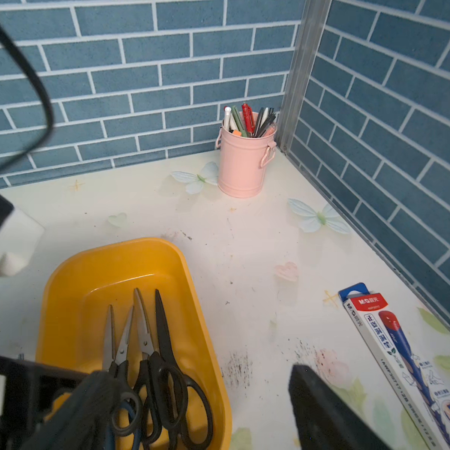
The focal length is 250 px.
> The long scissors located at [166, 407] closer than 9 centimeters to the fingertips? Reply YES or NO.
NO
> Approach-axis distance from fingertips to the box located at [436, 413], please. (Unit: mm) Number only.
94
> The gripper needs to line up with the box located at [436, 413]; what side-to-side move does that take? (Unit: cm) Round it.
25 to the right
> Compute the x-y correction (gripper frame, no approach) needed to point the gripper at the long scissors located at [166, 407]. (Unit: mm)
28 to the left, 175 down
